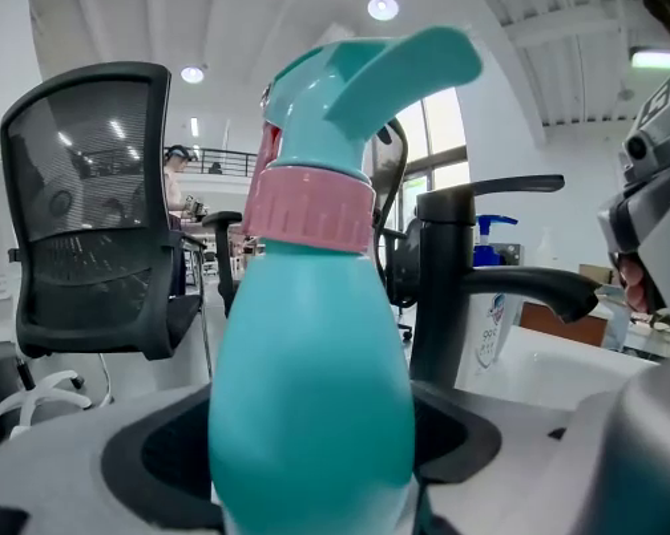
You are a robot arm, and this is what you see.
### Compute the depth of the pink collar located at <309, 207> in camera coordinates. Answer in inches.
2.6

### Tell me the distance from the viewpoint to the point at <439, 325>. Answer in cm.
13.7

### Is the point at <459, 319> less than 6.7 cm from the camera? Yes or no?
no

